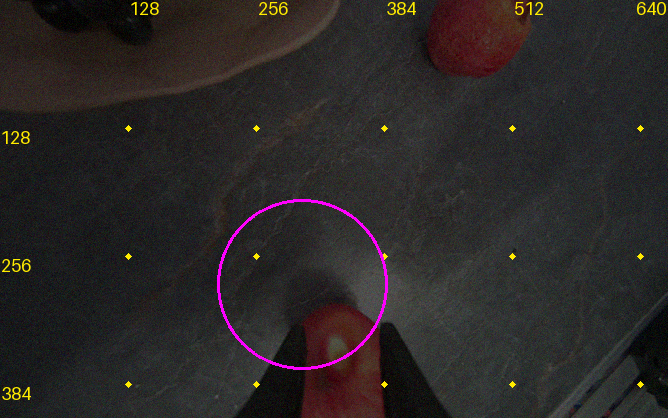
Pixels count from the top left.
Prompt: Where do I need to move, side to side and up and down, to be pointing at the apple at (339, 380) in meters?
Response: Right by 0.002 metres, down by 0.029 metres

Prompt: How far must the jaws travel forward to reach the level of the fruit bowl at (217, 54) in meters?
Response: 0.067 metres

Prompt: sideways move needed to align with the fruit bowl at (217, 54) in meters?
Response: Left by 0.054 metres

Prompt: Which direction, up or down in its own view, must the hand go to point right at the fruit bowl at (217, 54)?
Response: Up

